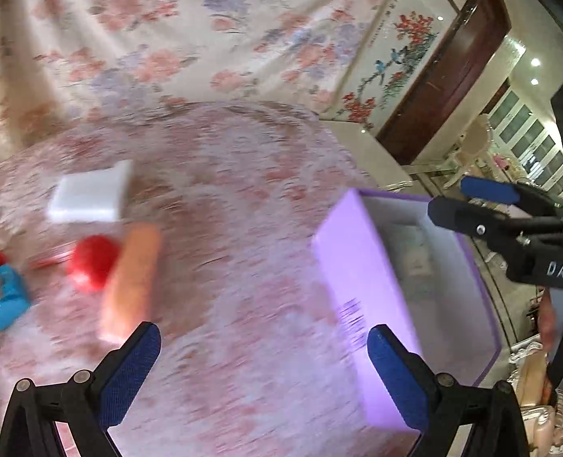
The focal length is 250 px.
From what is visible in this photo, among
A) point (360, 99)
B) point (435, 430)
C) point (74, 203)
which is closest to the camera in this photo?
point (435, 430)

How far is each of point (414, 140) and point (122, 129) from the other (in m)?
2.278

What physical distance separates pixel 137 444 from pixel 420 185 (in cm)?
275.5

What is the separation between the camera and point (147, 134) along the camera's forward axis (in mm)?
400

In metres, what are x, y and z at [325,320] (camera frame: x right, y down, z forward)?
(0.060, 0.120, 0.310)

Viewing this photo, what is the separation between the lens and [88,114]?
1.642ft

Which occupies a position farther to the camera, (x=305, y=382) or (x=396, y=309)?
(x=305, y=382)

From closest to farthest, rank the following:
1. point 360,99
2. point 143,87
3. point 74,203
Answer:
point 74,203 → point 143,87 → point 360,99

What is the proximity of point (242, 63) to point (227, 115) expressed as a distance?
1.054 ft

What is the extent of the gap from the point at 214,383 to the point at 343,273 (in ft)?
0.665

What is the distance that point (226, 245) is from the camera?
32.3 centimetres

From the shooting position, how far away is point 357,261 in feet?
0.911

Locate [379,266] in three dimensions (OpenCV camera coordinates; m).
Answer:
(0.103, 0.037, 0.245)

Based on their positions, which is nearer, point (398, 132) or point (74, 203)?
point (74, 203)

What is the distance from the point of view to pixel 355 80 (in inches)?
39.43

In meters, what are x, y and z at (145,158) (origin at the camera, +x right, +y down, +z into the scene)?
(-0.227, -0.124, 0.364)

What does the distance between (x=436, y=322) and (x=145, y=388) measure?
0.468 metres

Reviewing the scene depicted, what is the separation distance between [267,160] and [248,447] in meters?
0.445

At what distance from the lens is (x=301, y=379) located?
25.5cm

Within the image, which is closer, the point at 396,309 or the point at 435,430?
the point at 435,430

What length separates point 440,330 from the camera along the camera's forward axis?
363 mm

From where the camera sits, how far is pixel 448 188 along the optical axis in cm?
258.7

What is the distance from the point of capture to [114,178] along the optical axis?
0.955 ft
